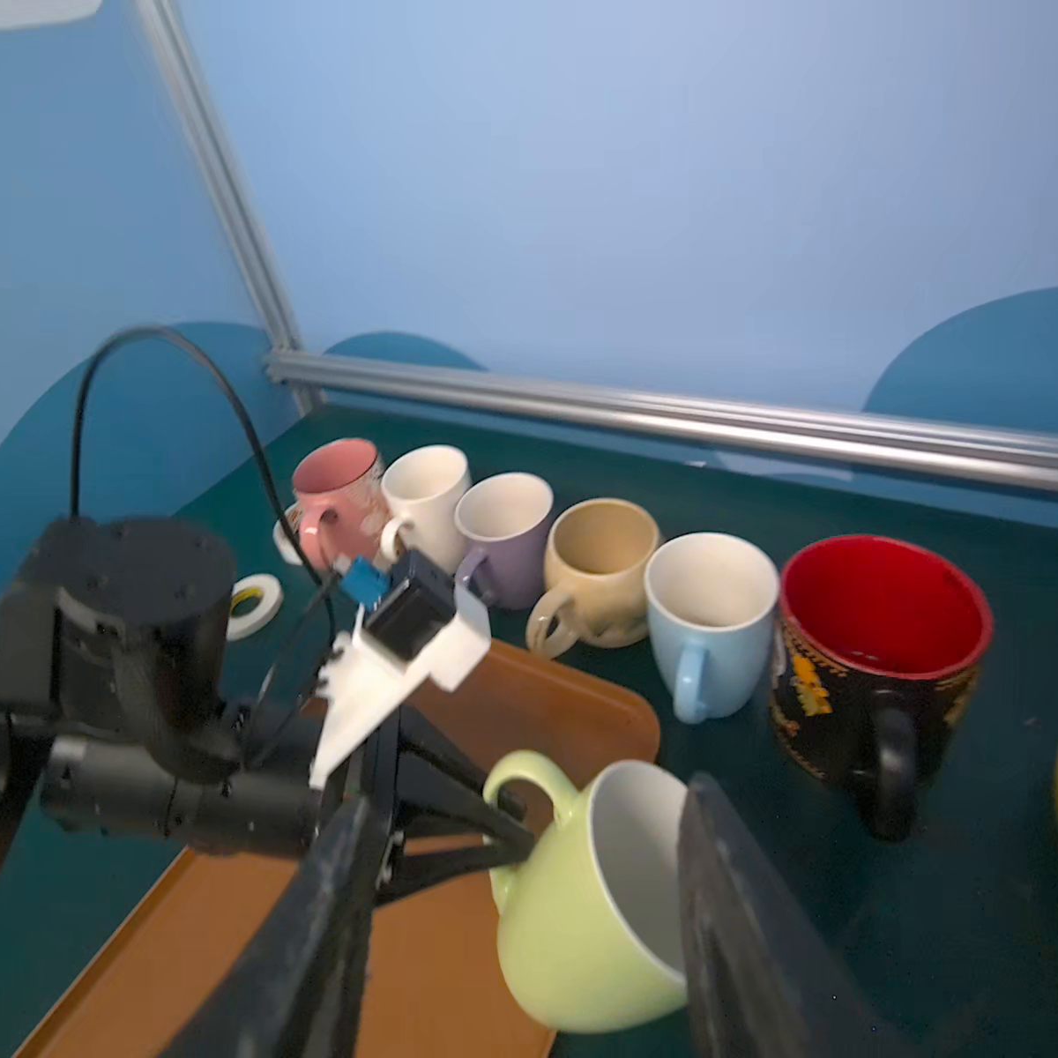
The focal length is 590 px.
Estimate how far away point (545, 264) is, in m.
0.63
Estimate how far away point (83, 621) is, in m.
0.20
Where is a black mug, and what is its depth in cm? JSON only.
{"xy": [882, 641], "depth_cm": 39.5}
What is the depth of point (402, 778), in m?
0.26
